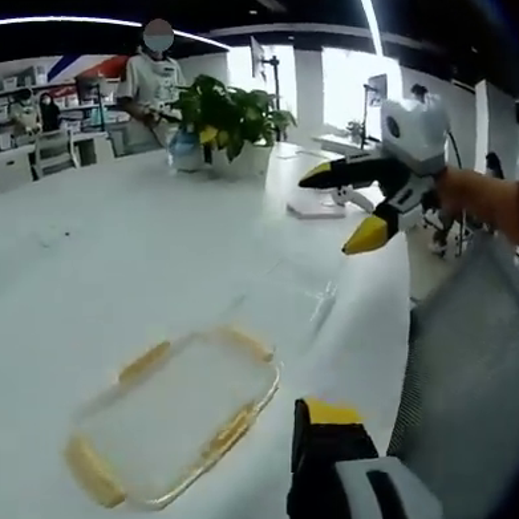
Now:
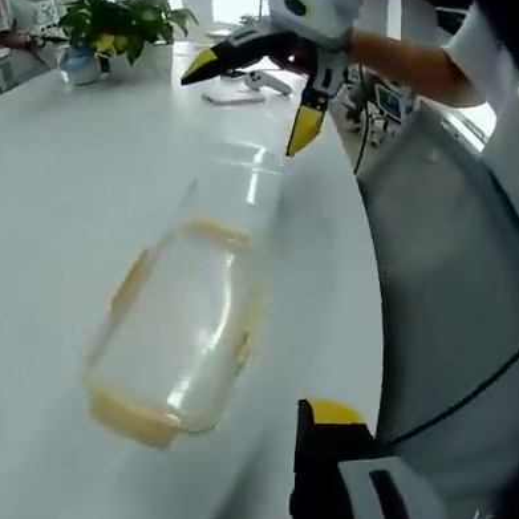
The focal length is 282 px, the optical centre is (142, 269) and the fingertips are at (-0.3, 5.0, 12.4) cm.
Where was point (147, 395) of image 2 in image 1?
[117, 461]
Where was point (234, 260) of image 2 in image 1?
[251, 372]
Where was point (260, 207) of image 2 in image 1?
[298, 328]
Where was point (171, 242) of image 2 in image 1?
[197, 342]
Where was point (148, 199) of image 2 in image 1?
[196, 298]
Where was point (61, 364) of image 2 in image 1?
[61, 409]
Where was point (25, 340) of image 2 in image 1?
[42, 379]
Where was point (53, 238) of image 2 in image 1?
[104, 306]
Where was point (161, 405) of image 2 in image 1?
[125, 472]
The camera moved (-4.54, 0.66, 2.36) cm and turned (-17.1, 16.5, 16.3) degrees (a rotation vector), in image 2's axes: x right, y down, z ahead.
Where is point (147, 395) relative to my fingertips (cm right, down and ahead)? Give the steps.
Same point in image 1: (117, 461)
Lens distortion: too large to triangulate
Depth ≈ 19.0 cm
Right of the camera ≈ 0.4 cm
Down from the camera ≈ 9.1 cm
Offset = (right, down, depth) - fingertips = (0.4, 9.1, 19.0) - (-0.3, 5.0, 12.4) = (0.7, 4.1, 6.6) cm
Between the fingers? no
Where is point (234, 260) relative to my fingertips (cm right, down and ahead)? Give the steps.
Same point in image 1: (251, 372)
Lens distortion: too large to triangulate
Depth ≈ 25.7 cm
Right of the camera ≈ 8.7 cm
Down from the camera ≈ -0.8 cm
Offset = (right, down, depth) - fingertips = (8.7, -0.8, 25.7) - (-0.3, 5.0, 12.4) = (9.0, -5.8, 13.3) cm
Between the fingers? no
